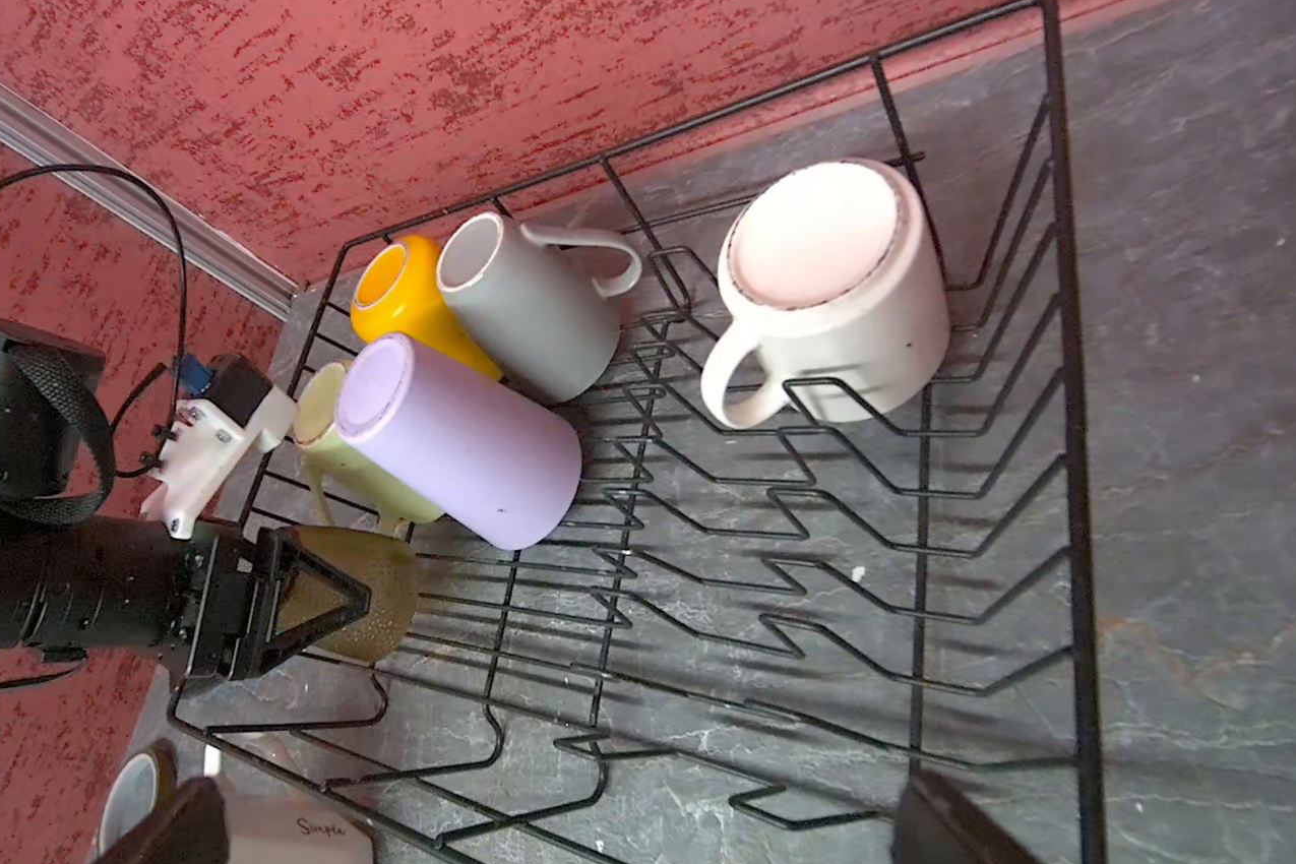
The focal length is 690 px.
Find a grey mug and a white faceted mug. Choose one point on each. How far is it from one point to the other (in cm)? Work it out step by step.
Grey mug: pixel (531, 306), depth ≈ 39.2 cm
White faceted mug: pixel (828, 268), depth ≈ 27.1 cm
Gap across the image ≈ 12.1 cm
Depth gap = 39.2 - 27.1 = 12.1 cm
Total distance = √(gap across the image² + depth gap²) = √(12.1² + 12.1²) = 17.1 cm
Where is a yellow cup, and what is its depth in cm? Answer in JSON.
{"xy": [394, 302], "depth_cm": 43.6}
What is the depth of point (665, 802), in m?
0.337
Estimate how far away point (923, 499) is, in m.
0.314
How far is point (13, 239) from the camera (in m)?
0.668
